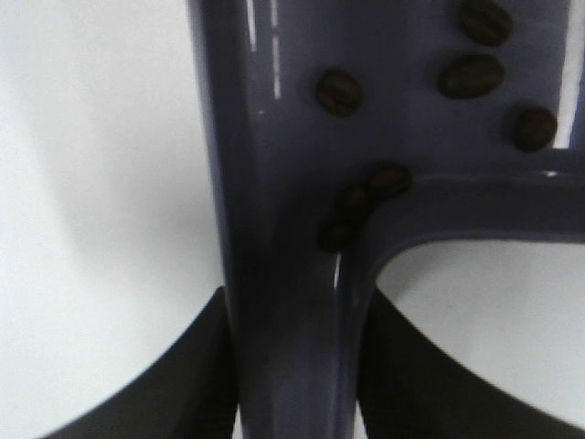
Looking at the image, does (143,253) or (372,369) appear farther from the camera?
(143,253)

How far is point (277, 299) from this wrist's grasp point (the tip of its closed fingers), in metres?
0.021

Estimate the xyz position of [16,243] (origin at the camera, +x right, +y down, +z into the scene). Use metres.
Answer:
(-0.087, 0.014, 0.144)

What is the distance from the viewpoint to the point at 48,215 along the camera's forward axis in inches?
5.39

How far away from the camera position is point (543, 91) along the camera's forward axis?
4.42 inches

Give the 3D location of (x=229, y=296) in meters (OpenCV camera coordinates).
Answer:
(-0.015, 0.024, 0.111)

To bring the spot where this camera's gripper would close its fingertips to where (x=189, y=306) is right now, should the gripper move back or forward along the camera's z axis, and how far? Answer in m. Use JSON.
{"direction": "forward", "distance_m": 0.029}

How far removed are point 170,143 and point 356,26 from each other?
0.180ft

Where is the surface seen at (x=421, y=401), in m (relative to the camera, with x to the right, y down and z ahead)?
(0.020, 0.030, 0.068)

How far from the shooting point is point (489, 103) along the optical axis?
114mm

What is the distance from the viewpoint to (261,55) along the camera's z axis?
0.371 ft

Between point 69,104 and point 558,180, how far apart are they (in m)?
0.129

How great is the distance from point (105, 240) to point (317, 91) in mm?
79

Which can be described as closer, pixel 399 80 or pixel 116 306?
pixel 399 80

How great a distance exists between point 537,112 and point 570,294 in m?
0.052

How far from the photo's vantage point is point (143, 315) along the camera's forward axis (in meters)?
0.154

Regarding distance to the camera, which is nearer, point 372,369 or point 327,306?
point 372,369

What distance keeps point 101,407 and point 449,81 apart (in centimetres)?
9.8

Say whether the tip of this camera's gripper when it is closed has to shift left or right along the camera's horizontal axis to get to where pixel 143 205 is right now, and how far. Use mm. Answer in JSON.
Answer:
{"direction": "left", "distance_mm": 42}

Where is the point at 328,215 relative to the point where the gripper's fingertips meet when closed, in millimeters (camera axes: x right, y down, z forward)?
(11, -27, 10)

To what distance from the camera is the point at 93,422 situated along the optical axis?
0.064 m

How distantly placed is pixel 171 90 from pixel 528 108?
0.089 meters

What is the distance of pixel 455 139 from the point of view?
4.67 inches

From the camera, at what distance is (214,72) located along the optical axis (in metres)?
0.115

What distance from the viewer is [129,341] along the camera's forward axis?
0.163 metres
